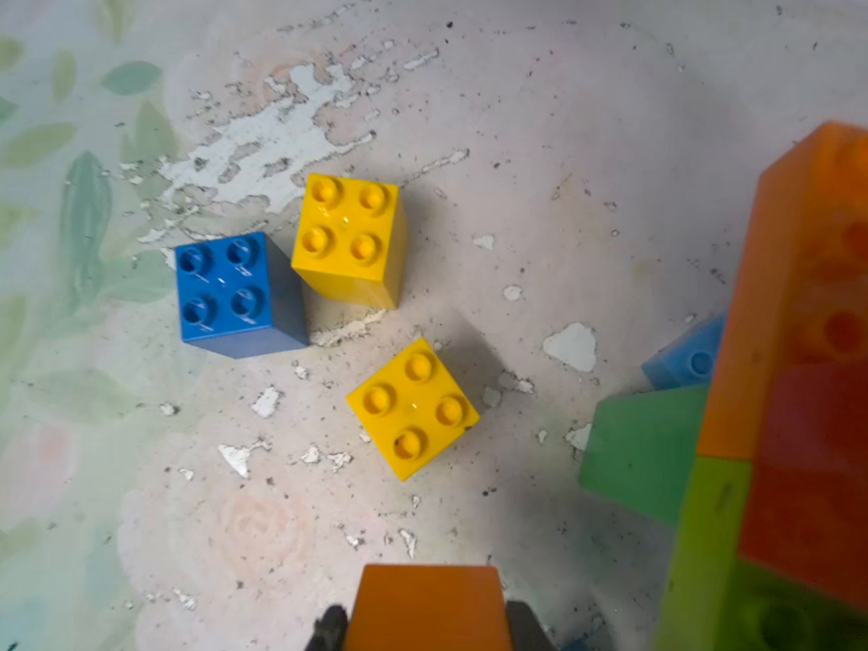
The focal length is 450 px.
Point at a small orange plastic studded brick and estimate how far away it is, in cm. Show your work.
Location: (412, 408)
Endpoints: (383, 368), (442, 451)
Size in pixels = √((442 - 383)² + (451 - 368)²) = 102 px
Real size ≈ 3.1 cm
Depth = focal length · real size / size in pixels = 450 · 3.1 / 102 = 13.7 cm
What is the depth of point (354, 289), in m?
0.16
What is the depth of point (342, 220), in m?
0.15
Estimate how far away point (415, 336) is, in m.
0.18
